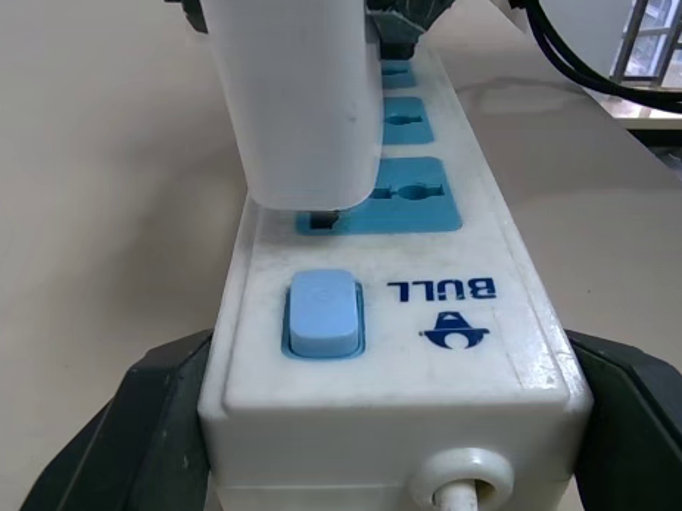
Question: I'd like the distance from the camera to the blue switch.
Answer: 0.093 m

Question: What distance is the charger from the camera at?
Answer: 0.084 m

Question: Could you work out the distance between the charger and the blue switch?
Answer: 0.035 m

Question: The blue switch less wide than 0.03 m? Return a boolean.
Answer: true

